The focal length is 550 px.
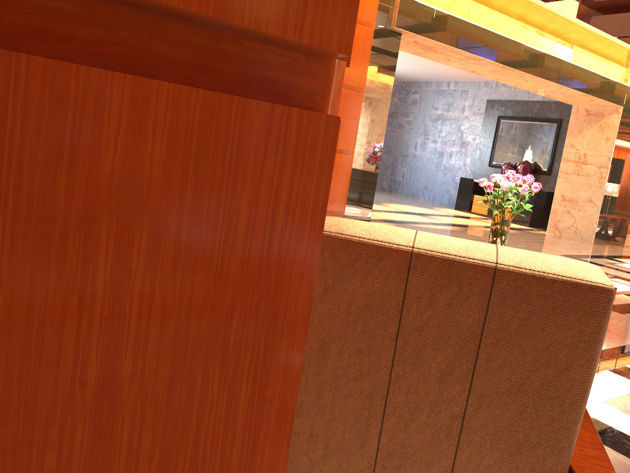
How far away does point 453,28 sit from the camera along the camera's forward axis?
7.59m

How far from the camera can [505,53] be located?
8.31 metres

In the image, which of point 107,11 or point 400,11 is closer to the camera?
point 107,11

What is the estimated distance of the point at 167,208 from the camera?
1.27 feet

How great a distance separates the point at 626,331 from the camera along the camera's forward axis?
4.41 m

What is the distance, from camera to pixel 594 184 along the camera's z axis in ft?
36.0

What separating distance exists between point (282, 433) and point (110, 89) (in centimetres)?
33

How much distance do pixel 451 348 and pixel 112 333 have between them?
74 cm

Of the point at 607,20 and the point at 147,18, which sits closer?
the point at 147,18

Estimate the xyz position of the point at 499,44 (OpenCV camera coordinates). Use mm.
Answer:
(2782, -2556, 8203)

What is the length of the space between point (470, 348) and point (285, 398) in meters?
0.59

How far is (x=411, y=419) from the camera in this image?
3.42 feet

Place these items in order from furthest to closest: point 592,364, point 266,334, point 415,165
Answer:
point 415,165 > point 592,364 > point 266,334

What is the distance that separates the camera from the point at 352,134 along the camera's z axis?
6.99 m

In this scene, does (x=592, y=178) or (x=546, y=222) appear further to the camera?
(x=546, y=222)

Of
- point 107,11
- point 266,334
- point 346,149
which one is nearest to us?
point 107,11

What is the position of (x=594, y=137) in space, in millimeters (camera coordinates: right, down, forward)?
(5650, -1570, 11039)

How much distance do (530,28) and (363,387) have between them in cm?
896

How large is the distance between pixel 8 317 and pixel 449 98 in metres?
16.1

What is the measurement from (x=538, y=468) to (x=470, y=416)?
0.15 meters

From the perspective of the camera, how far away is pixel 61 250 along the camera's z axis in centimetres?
35

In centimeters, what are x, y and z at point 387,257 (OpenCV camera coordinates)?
(13, 8, 99)

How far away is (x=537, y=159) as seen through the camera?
518 inches
